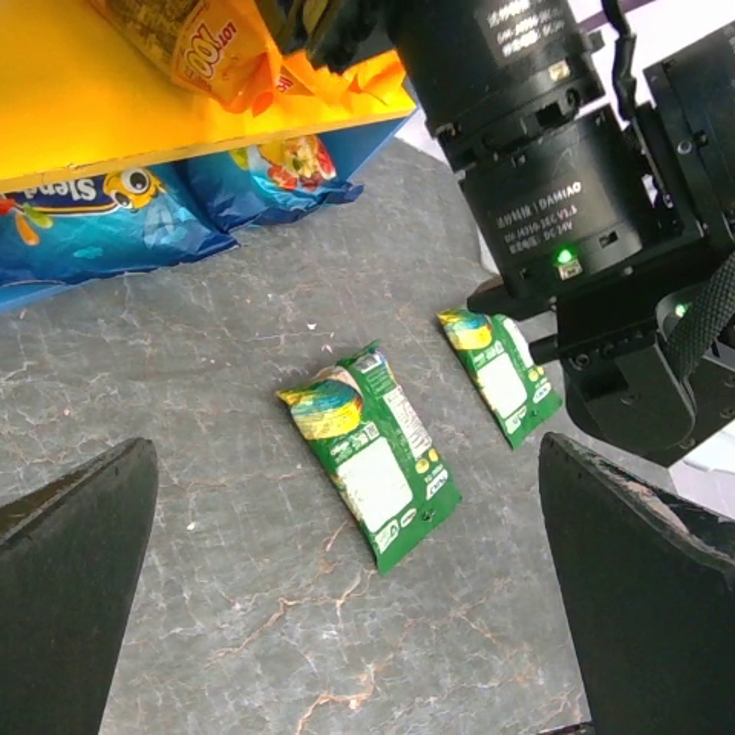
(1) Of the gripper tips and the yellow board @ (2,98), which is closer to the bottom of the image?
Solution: The gripper tips are nearer the bottom of the image than the yellow board @ (2,98).
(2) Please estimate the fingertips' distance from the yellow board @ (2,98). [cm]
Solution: approx 27.6 centimeters
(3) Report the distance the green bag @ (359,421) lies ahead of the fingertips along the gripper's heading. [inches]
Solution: Around 8.8 inches forward.
